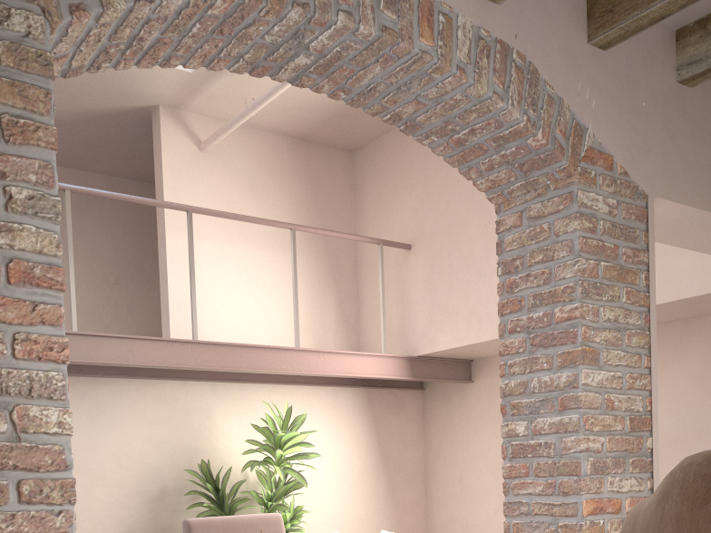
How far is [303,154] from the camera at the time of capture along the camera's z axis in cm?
808

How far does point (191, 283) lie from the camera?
6.22 m

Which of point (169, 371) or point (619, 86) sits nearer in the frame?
point (619, 86)

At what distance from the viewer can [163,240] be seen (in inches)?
280

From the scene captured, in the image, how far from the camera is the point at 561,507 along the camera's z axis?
9.42 feet

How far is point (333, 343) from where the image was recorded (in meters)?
7.81

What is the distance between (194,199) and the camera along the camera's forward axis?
24.0 ft

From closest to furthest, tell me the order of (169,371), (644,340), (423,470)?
(644,340)
(169,371)
(423,470)

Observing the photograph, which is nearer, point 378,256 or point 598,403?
point 598,403

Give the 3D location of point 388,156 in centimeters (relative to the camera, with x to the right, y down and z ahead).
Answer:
(30, -94, 796)

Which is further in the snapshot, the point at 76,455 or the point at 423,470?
the point at 423,470

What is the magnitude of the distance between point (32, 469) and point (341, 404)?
5902mm

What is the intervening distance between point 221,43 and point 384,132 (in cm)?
549

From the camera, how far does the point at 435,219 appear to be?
7304mm

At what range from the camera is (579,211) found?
10.0ft

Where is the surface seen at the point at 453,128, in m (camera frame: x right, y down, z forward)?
(0.34, -0.45, 3.09)

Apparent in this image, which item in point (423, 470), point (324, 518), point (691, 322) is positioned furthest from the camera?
point (423, 470)

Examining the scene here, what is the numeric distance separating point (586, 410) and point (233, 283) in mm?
4829

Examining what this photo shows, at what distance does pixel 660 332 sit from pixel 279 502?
3404 millimetres

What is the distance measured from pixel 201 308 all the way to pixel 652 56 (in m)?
4.51

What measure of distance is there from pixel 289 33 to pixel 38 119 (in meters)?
0.87

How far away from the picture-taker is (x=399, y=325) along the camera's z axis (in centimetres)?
753

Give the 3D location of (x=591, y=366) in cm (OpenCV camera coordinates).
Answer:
(85, 35, 296)
